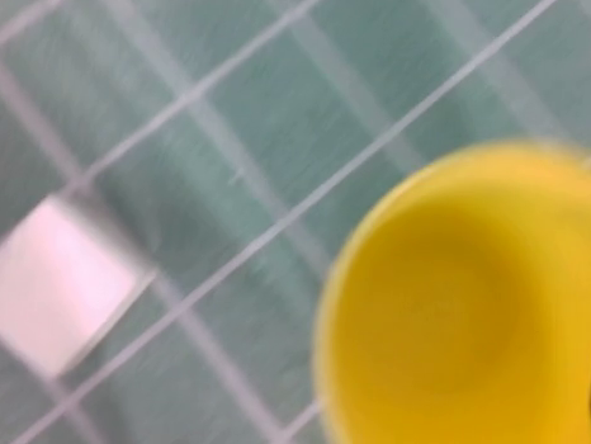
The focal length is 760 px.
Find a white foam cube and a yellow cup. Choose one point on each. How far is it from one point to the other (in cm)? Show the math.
White foam cube: at (66, 273), depth ≈ 22.4 cm
Yellow cup: at (472, 286), depth ≈ 26.3 cm
Difference across the image ≈ 12.5 cm
Depth difference = 26.3 - 22.4 = 3.9 cm
Total distance = sqrt(difference across the image^2 + depth difference^2) = sqrt(12.5^2 + 3.9^2) = 13.1 cm
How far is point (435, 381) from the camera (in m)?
0.26
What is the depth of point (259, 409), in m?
0.26
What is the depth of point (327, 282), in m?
0.27
